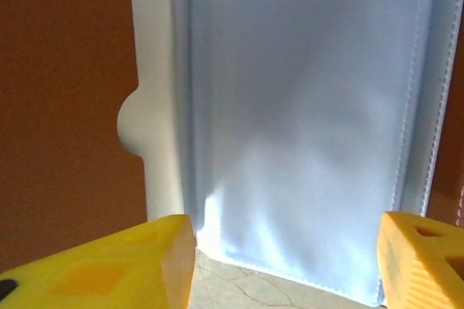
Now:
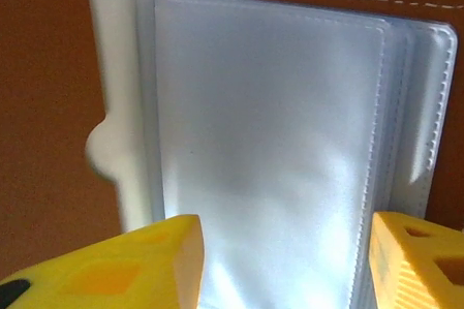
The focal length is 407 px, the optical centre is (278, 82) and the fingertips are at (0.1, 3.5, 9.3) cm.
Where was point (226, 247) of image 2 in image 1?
[267, 199]
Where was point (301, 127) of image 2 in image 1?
[343, 78]
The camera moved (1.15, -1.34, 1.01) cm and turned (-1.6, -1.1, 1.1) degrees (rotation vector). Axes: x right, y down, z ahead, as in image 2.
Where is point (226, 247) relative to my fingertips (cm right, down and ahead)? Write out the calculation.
Match in image 1: (267, 199)
Lens distortion: small
Without the rotation = (267, 199) rotated by (1.6, 1.1, -1.1) degrees = (277, 187)
Disparity in y = 187 − 247 = -60 px
Pixels from centre = 187 − 82 = 105 px
Depth = (focal length × move down − pixels from centre × move ahead) / disparity = (407 × (-1.34) − 105 × 1.01) / (-60) = (-545.38 − 106.05) / (-60) = -651.43 / (-60) = 10.9 cm
Right of the camera = (x − centre x) × depth / focal length = (226 − 278) × 10.9 / 407 = -1.4 cm
Down from the camera = (y − centre y) × depth / focal length = (247 − 82) × 10.9 / 407 = 4.4 cm
Offset = (right, down, depth) − fingertips = (-1.4, 4.4, 10.9) − (0.1, 3.5, 9.3) = (-1.5, 0.9, 1.6) cm
Is that point where the fingertips would close? maybe
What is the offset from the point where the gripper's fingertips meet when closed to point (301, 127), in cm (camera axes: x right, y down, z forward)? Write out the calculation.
Match in image 1: (343, 78)
Lens distortion: small
Without the rotation = (343, 78) rotated by (1.6, 1.1, -1.1) degrees = (351, 65)
Disparity in y = 65 − 127 = -62 px
Pixels from centre = 65 − 82 = -17 px
Depth = (focal length × move down − pixels from centre × move ahead) / disparity = (407 × (-1.34) − (-17) × 1.01) / (-62) = (-545.38 − (-17.17)) / (-62) = -528.21 / (-62) = 8.5 cm
Right of the camera = (x − centre x) × depth / focal length = (301 − 278) × 8.5 / 407 = 0.5 cm
Down from the camera = (y − centre y) × depth / focal length = (127 − 82) × 8.5 / 407 = 0.9 cm
Offset = (right, down, depth) − fingertips = (0.5, 0.9, 8.5) − (0.1, 3.5, 9.3) = (0.4, -2.6, -0.8) cm
Is that point where the fingertips would close? no
